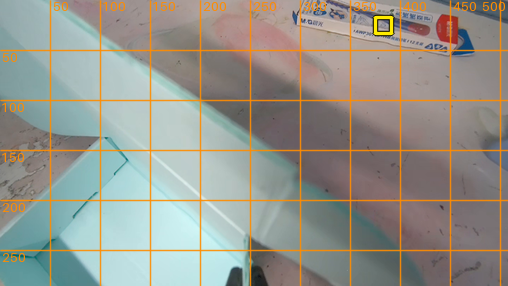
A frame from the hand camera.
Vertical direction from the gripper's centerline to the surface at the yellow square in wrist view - Up.
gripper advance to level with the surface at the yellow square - 0.26 meters.
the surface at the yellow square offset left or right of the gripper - 0.17 meters right.
